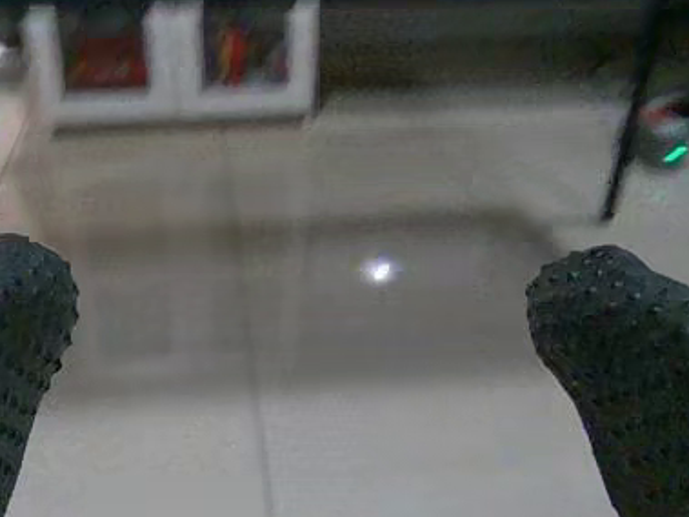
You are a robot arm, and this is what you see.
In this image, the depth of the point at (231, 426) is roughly one hundred four centimetres.
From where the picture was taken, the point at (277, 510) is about ninety-five centimetres away.
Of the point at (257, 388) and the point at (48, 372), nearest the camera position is the point at (48, 372).
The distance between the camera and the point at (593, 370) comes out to nine centimetres.
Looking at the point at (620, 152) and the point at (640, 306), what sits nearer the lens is the point at (640, 306).
